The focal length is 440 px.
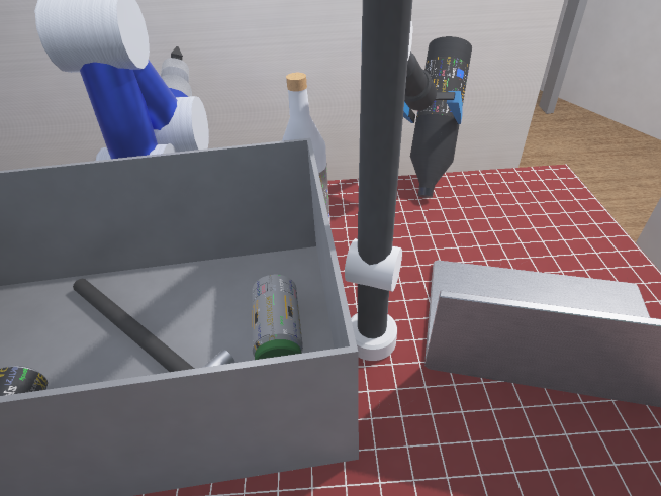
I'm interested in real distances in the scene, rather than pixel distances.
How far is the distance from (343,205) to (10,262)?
23.79 inches

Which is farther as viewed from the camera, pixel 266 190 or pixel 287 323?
pixel 266 190

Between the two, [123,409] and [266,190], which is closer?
[123,409]

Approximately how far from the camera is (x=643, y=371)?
1.626 feet

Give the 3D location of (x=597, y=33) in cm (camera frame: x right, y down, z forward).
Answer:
(142.0, -113.8, 236.1)

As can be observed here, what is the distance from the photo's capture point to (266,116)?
1.132m

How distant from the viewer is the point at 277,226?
2.565 feet

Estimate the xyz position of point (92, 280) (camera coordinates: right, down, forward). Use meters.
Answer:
(-0.420, 0.057, 0.783)

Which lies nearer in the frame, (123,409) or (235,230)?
(123,409)

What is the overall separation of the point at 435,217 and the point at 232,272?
0.405 metres

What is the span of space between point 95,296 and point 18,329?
127 mm

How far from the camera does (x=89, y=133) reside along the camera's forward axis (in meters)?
1.137

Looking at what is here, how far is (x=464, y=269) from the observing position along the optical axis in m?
0.750

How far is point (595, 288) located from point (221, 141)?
0.916 meters

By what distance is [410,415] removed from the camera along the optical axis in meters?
0.572

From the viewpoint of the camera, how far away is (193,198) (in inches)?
28.37

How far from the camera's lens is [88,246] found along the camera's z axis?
2.476 ft
